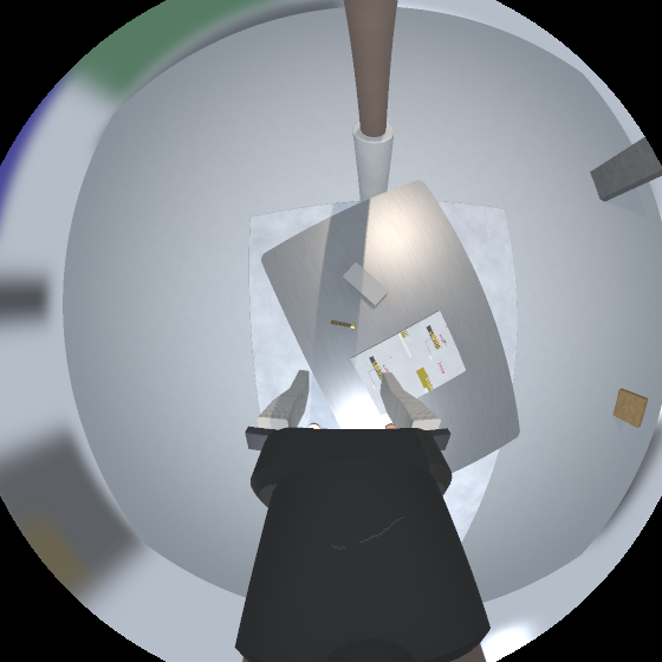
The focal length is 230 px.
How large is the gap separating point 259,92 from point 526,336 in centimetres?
258.8

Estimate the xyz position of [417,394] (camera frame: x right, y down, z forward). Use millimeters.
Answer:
(160, 117, 393)

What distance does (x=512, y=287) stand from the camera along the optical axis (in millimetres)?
356

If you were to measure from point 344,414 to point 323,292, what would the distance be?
0.238 metres

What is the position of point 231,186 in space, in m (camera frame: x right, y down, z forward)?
(-0.637, -0.923, 1.168)

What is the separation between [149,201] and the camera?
1.298 m

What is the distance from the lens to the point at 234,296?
1215 mm

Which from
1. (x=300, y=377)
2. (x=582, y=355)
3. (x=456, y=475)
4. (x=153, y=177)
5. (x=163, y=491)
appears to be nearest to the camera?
(x=300, y=377)

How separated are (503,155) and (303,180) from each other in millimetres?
1317

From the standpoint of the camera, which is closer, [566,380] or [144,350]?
[566,380]

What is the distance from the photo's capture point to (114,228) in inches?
55.39

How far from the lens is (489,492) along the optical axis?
106.0 cm

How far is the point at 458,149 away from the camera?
92.9cm

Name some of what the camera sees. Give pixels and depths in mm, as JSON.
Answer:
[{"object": "bolt", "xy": [343, 324], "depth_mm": 409}, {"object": "book", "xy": [411, 359], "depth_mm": 390}, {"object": "block", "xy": [365, 284], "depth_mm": 388}]

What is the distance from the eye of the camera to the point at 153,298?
133.4cm

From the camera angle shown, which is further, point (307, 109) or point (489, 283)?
point (307, 109)

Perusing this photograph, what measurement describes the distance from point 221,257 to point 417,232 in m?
1.188

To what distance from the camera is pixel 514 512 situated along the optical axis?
102.6 cm
